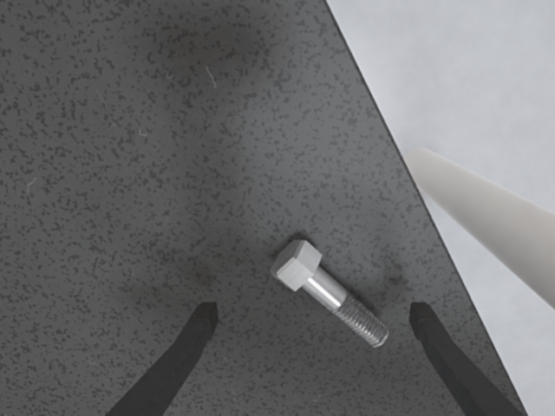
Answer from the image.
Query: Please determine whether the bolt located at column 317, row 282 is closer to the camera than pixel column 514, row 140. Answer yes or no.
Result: yes
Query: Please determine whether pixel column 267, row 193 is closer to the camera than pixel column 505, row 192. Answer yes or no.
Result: yes
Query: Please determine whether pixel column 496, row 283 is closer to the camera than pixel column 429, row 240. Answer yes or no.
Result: no
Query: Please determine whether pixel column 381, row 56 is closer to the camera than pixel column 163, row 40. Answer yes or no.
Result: no
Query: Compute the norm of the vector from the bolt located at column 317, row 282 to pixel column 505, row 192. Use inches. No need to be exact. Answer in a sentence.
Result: The vector from the bolt located at column 317, row 282 to pixel column 505, row 192 has a length of 17 inches.
